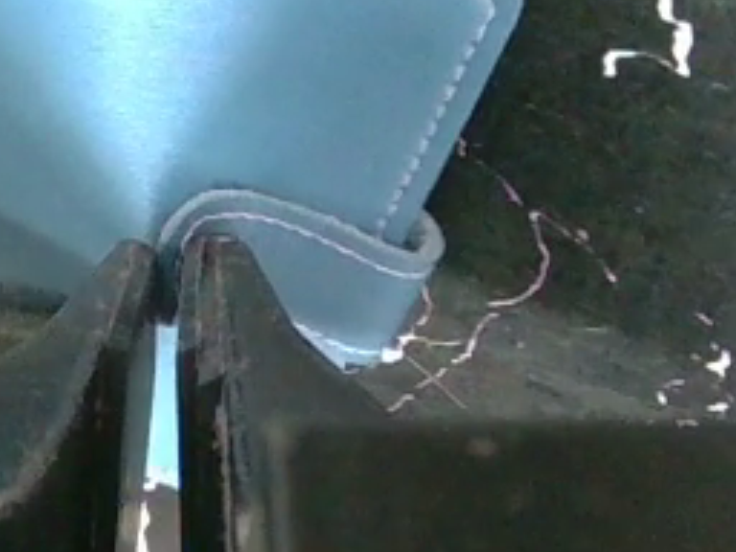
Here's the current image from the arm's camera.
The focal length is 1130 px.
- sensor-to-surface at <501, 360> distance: 17.6 centimetres.
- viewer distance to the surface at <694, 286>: 15.8 centimetres.
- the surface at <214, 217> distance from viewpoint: 14.4 centimetres.
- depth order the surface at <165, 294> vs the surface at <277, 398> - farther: The surface at <165, 294>.
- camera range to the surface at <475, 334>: 17.5 centimetres.
